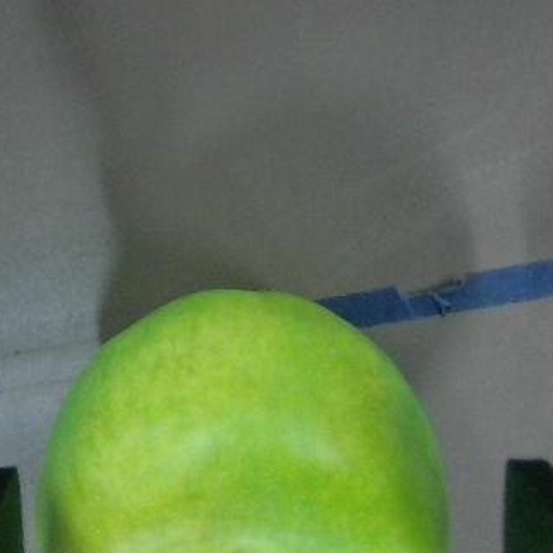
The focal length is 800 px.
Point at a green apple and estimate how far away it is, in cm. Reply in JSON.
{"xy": [242, 456], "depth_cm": 13.2}
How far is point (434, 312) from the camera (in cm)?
18.8
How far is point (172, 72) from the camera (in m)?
0.17
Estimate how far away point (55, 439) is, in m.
0.15
